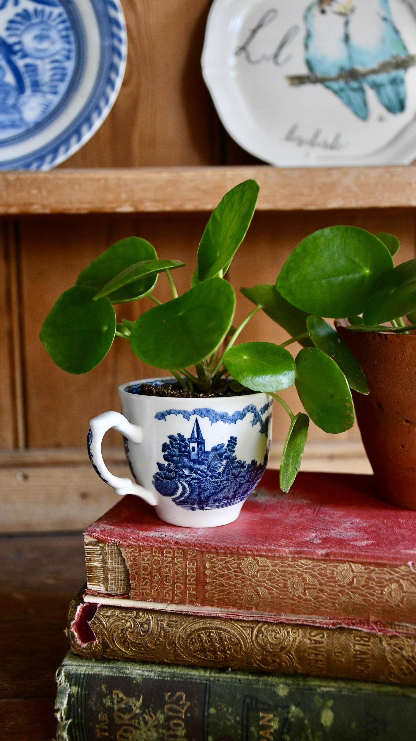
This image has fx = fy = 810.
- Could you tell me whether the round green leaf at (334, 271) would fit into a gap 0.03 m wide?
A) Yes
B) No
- B) No
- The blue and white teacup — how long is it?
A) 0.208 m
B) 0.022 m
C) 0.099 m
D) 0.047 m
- C) 0.099 m
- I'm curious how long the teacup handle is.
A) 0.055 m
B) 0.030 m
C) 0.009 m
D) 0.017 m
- A) 0.055 m
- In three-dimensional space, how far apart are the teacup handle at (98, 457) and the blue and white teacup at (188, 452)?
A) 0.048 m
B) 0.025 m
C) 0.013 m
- A) 0.048 m
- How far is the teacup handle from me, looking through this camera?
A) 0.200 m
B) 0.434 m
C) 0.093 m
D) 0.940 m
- B) 0.434 m
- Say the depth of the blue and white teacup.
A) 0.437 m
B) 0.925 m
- A) 0.437 m
